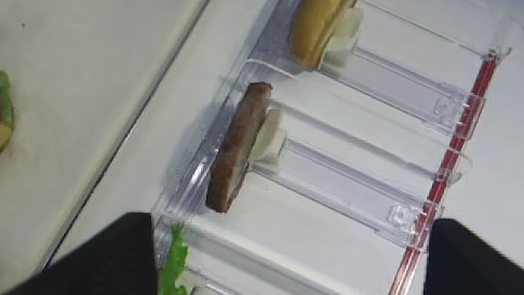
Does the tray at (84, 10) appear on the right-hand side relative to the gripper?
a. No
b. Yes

a.

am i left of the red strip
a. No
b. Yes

b.

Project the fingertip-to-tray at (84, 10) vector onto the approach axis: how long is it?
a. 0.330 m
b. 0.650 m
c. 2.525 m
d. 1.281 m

a.

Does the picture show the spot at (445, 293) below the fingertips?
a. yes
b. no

a.

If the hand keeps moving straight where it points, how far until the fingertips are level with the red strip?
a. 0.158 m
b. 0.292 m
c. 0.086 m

b.

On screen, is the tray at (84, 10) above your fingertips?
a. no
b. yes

b.

